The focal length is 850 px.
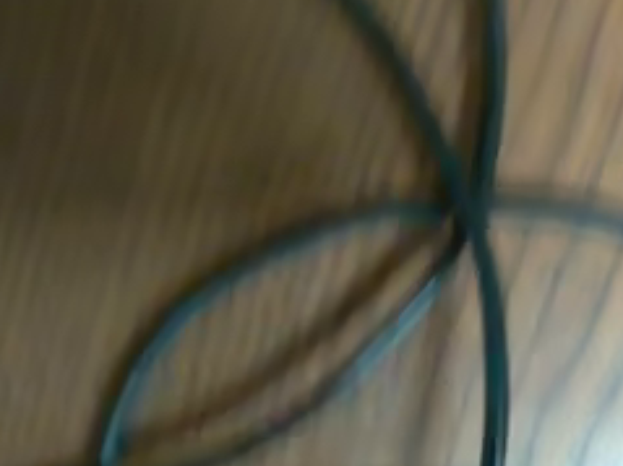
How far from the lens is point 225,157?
0.592ft

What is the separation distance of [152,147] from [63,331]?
4.4 centimetres

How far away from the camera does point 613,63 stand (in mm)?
173

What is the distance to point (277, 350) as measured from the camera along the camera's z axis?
0.181m

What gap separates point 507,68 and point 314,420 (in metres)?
0.084

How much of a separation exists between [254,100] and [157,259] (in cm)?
3.9

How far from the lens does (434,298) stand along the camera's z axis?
17.8cm

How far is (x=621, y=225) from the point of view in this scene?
0.174 metres

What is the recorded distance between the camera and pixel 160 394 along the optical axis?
0.184m

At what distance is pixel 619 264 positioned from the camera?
174 mm

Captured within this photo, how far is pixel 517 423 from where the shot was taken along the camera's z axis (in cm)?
17.7

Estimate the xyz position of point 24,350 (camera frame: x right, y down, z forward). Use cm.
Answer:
(-6.1, 2.6, 18.6)

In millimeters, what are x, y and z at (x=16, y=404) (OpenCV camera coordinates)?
(-64, 38, 187)

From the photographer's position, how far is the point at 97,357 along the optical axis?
18.5 centimetres

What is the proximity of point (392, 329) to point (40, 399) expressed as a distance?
0.078m

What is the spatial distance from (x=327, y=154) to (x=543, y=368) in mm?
64

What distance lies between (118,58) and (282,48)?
0.111 ft

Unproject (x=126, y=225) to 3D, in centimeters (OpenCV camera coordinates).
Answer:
(-3.8, -0.1, 18.3)
